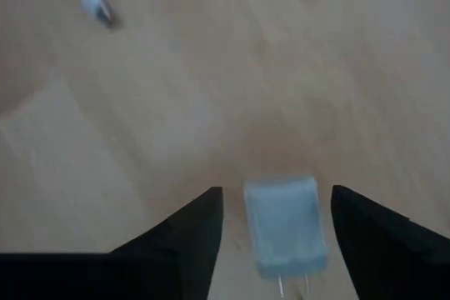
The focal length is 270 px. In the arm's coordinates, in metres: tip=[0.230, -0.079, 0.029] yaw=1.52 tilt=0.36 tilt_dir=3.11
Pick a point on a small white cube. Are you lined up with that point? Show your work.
Small white cube: at (285, 224)
Going straight down, the gripper lands at: (276, 197)
Gap right in the picture ~ 0.002 m
Gap up in the picture ~ -0.009 m
Picture right, in the arm's axes = (cos(yaw), sin(yaw)) = (cos(1.52), sin(1.52)) = (0.051, 0.999)
Picture up, in the arm's axes = (-sin(yaw), cos(yaw)) = (-0.999, 0.051)
Move = gap right * picture right + gap up * picture up = 0.002 * (0.051, 0.999) + (-0.009) * (-0.999, 0.051) = (0.009, 0.002) m
Target = tip + move = (0.230, -0.079) + (0.009, 0.002) = (0.239, -0.077) m
Distance to move = sqrt(0.009**2 + 0.002**2) = 0.009 m
Lined up (within 0.02 m)? 0.009 < 0.02, so yes
